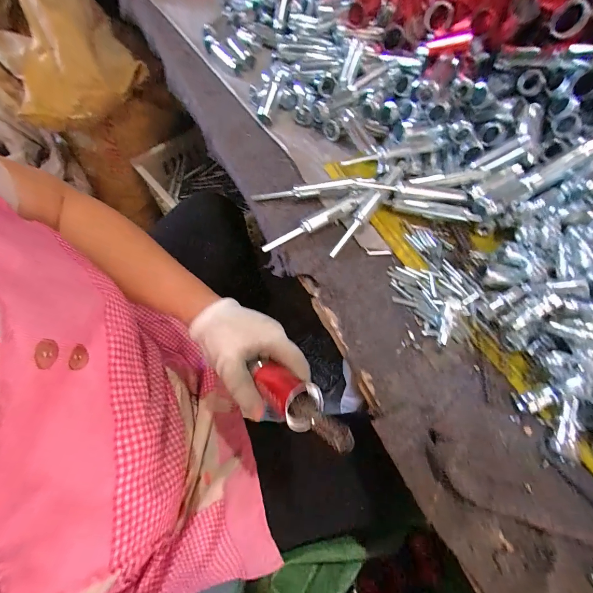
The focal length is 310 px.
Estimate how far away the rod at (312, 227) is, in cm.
37.2
